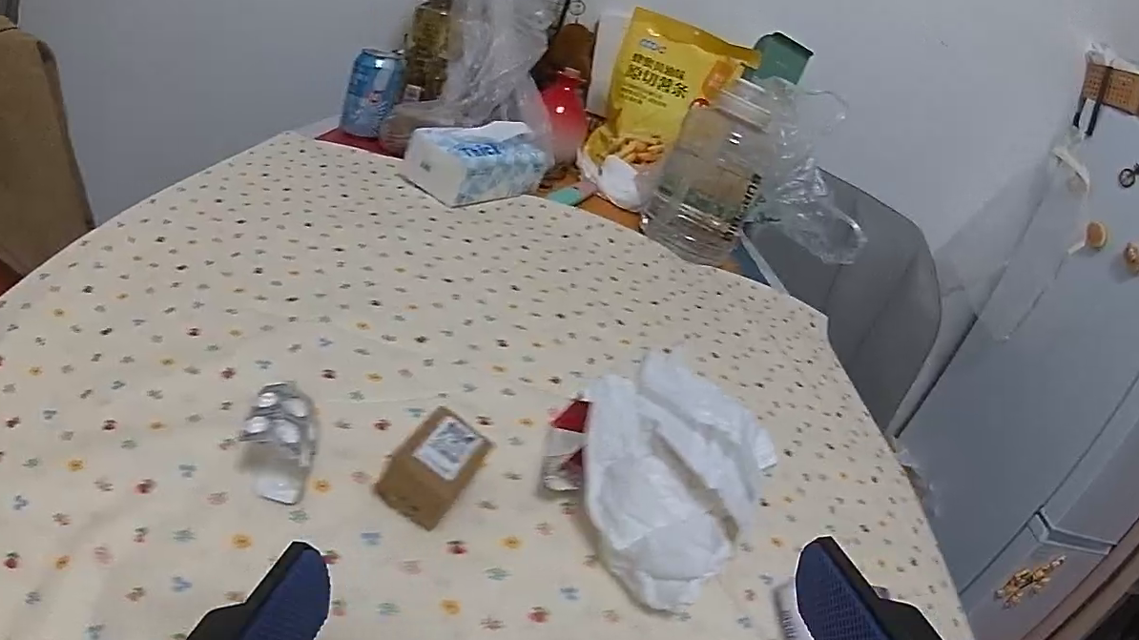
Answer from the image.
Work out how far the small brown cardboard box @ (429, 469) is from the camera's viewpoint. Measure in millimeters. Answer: about 243 mm
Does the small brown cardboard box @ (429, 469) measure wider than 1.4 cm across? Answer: yes
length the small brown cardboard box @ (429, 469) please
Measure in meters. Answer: about 0.051 m
